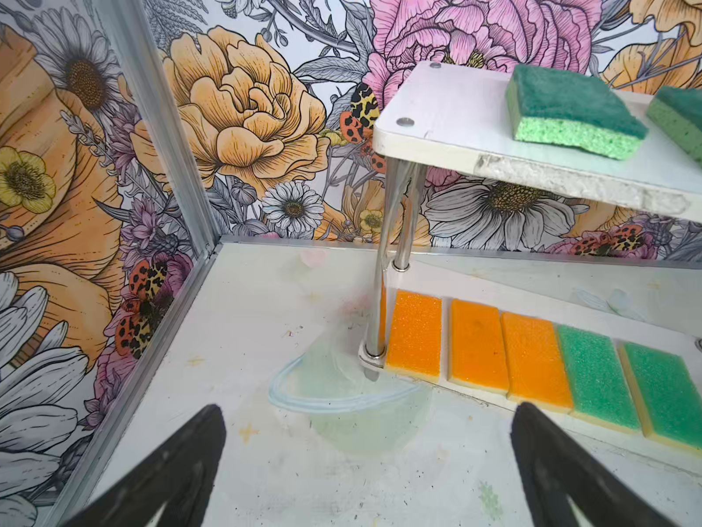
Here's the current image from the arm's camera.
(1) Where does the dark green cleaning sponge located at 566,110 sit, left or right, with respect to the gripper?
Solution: right
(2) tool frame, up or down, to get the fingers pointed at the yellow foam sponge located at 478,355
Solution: down
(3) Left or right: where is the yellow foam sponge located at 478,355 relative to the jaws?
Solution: right
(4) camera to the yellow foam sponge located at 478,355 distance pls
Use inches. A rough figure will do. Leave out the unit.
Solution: 15
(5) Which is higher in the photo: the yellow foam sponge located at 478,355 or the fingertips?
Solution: the yellow foam sponge located at 478,355
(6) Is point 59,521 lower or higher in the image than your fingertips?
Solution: lower
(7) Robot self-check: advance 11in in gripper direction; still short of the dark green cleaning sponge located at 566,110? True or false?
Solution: false
